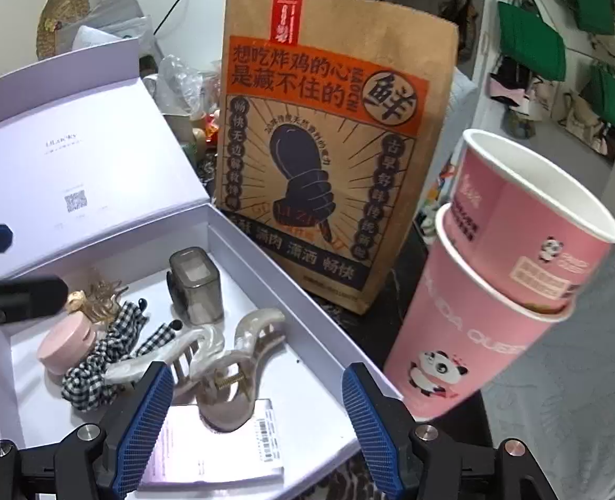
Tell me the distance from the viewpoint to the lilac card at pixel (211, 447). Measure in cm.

roughly 15.1 cm

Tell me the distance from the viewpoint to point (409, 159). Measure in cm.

roughly 18.9 cm

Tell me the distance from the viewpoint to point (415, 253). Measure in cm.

roughly 35.2 cm

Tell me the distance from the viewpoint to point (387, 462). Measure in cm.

roughly 7.0 cm

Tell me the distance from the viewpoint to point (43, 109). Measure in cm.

roughly 25.0 cm

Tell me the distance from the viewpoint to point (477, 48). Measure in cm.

roughly 135.8 cm

